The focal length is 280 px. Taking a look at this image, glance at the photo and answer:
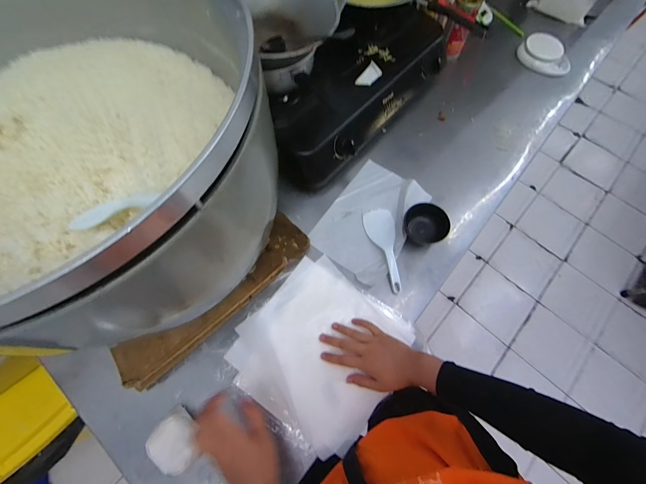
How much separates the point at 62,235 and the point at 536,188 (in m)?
2.14

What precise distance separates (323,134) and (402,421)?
1.952 feet

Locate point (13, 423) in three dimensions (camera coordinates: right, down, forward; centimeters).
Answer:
(-76.2, 44.8, 69.4)

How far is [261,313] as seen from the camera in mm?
542

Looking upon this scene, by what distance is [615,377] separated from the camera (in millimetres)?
1275

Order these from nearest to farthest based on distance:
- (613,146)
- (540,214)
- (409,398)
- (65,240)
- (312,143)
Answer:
(65,240), (409,398), (312,143), (540,214), (613,146)

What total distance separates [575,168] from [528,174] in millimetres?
292

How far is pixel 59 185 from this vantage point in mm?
378

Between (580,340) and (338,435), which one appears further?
(580,340)

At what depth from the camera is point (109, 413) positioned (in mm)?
492

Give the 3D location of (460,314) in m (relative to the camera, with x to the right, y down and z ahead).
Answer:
(0.690, 0.362, 1.415)

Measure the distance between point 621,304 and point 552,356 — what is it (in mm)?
484

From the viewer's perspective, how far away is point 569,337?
53.15 inches

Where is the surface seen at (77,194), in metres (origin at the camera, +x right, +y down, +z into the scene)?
(-0.323, -0.063, 0.371)

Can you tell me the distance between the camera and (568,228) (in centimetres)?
159.7

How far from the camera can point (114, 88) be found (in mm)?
363

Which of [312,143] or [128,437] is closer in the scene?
[128,437]

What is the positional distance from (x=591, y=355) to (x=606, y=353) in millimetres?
81

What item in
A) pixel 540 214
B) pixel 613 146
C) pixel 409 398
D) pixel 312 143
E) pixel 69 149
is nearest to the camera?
pixel 69 149

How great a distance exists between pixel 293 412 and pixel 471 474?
287 millimetres

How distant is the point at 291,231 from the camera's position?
2.007 ft

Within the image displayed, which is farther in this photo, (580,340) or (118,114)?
(580,340)

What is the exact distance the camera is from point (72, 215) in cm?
35.5
